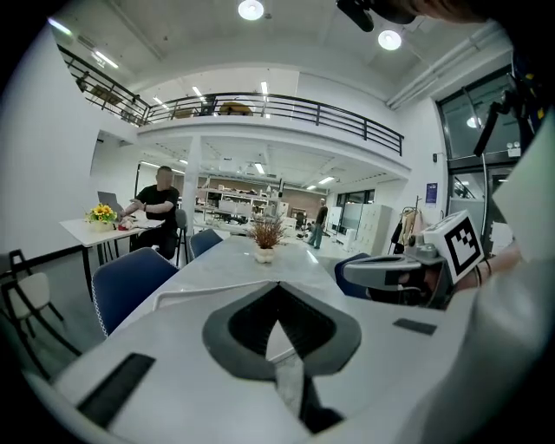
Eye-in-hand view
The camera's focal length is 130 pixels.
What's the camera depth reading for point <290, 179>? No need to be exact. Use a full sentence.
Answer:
The estimated depth of point <290, 179> from the camera is 4.7 metres.
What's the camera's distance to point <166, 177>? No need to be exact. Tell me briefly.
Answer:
The camera sees point <166, 177> at a depth of 1.1 metres.
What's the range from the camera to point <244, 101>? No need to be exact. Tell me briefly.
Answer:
The photo places point <244, 101> at a depth of 2.5 metres.
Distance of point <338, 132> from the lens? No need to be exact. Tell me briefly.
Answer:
The scene depth at point <338, 132> is 2.3 metres.
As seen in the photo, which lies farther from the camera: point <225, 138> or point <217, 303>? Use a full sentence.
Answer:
Seen from the camera, of point <225, 138> and point <217, 303> the further one is point <225, 138>.
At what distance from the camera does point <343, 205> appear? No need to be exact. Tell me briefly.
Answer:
The distance from the camera to point <343, 205> is 5.1 metres.
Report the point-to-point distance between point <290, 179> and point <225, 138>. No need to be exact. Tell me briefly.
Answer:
The distance of point <290, 179> from point <225, 138> is about 2.7 metres.
